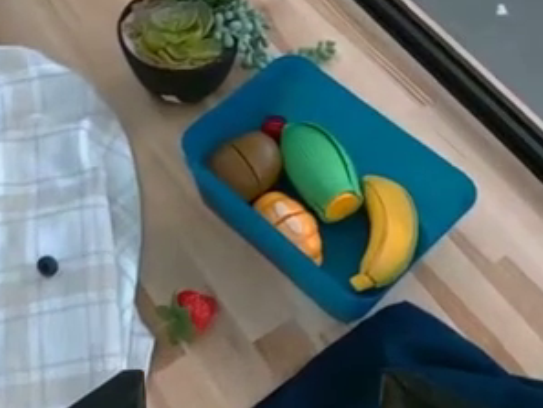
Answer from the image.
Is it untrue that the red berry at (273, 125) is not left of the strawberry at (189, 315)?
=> no
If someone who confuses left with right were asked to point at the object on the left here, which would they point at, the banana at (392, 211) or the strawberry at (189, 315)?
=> the banana
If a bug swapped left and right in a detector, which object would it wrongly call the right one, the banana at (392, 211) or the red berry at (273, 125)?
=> the red berry
